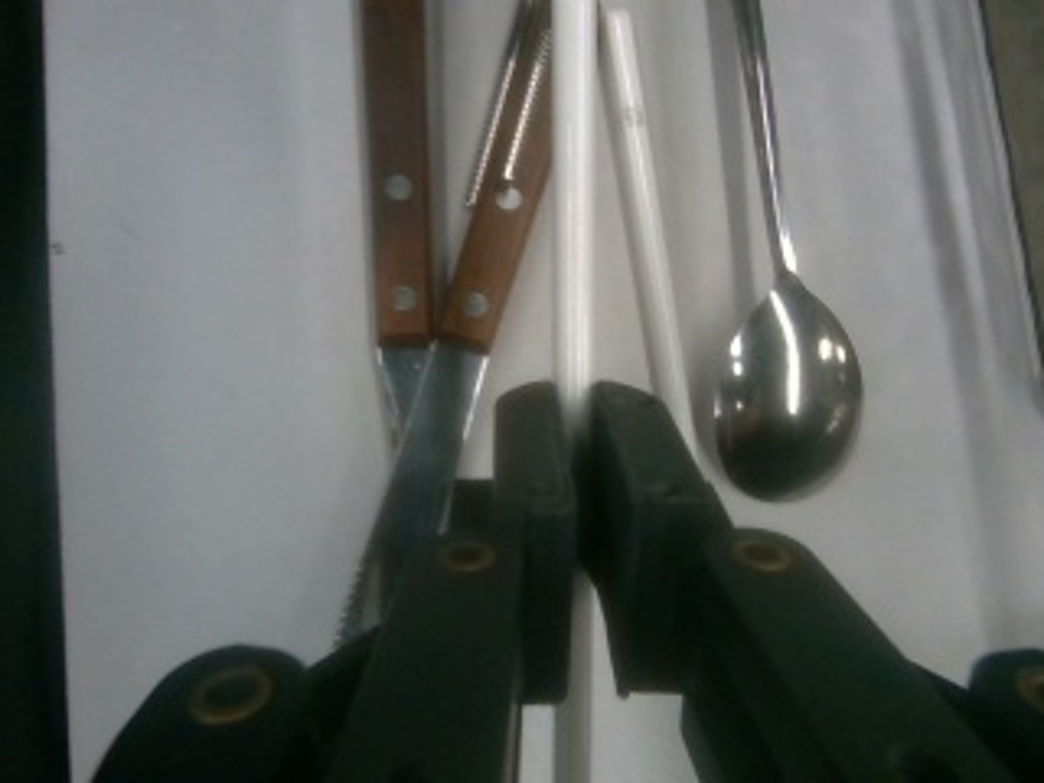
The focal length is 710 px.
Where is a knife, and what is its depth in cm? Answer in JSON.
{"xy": [520, 151], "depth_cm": 16.9}
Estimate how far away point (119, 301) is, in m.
0.167
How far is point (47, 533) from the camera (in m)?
0.165
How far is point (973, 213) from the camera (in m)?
0.192
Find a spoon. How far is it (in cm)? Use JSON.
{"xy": [787, 399], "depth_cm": 17.0}
